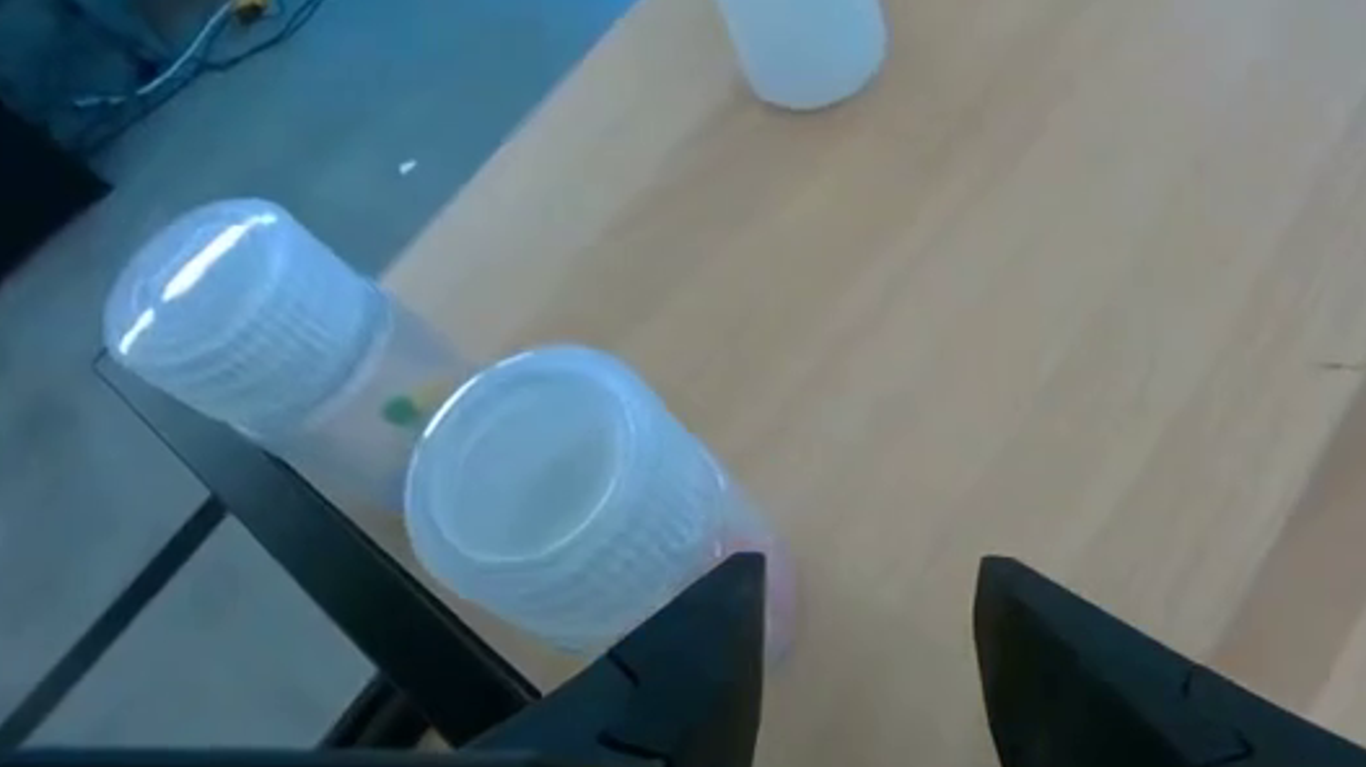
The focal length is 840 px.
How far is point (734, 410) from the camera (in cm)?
16.2
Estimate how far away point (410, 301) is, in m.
0.196
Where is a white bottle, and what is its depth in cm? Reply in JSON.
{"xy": [804, 19], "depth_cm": 17.4}
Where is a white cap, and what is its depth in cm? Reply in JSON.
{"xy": [563, 485], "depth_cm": 9.7}
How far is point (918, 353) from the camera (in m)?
0.158
